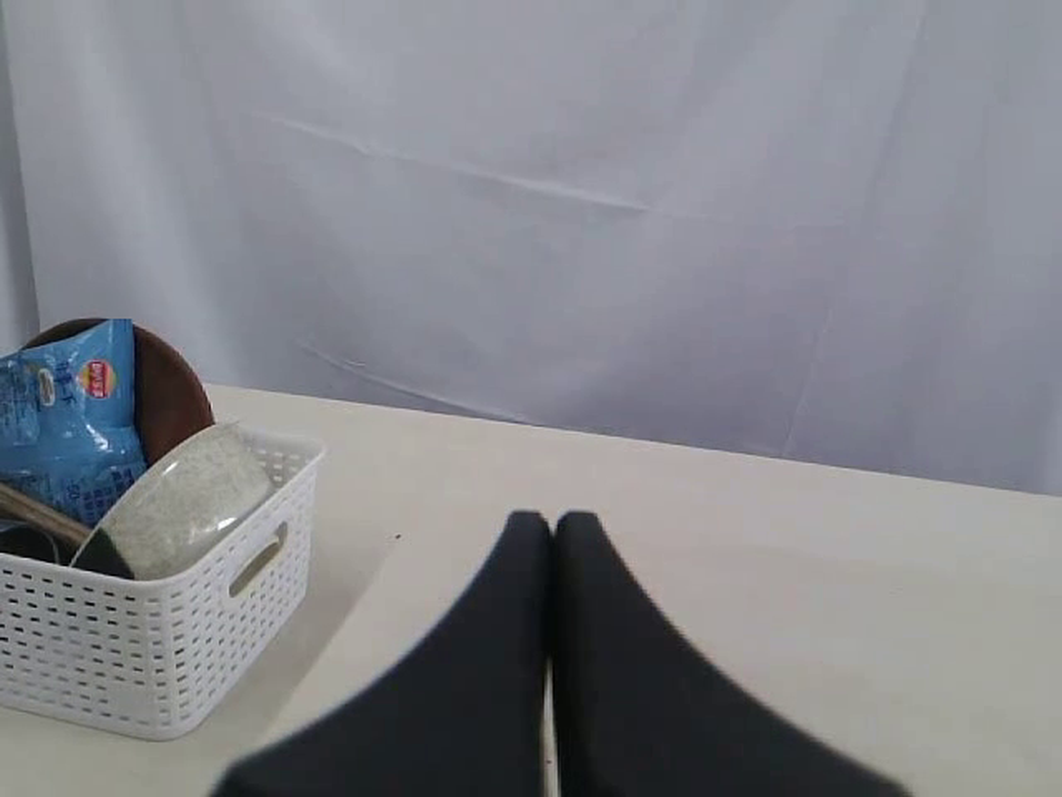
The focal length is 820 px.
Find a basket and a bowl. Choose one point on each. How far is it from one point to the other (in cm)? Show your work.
Basket: at (138, 660), depth ≈ 34.8 cm
Bowl: at (193, 497), depth ≈ 37.9 cm
Gap across the image ≈ 6.4 cm
Depth gap = 37.9 - 34.8 = 3.1 cm
Distance = √(gap across the image² + depth gap²) = √(6.4² + 3.1²) = 7.1 cm
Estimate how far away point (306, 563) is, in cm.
45.6
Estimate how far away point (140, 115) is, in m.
0.866
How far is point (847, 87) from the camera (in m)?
0.732
